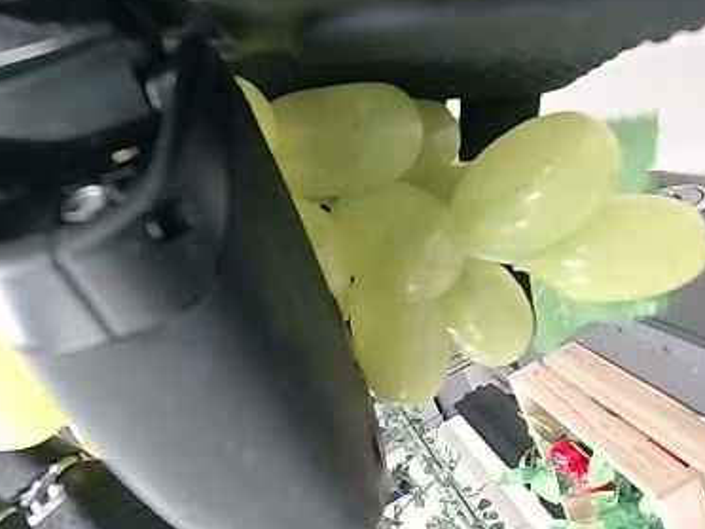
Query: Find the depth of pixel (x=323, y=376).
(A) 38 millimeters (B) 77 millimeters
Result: B
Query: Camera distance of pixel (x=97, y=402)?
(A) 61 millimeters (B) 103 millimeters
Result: A
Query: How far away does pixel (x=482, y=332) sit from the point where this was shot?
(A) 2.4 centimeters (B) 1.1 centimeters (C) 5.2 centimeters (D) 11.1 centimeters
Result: D
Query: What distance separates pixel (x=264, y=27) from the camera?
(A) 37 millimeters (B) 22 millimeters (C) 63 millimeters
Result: C
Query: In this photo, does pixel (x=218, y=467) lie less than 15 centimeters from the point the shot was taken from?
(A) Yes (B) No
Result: A
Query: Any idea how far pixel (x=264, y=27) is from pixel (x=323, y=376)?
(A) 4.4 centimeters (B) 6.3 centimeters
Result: A
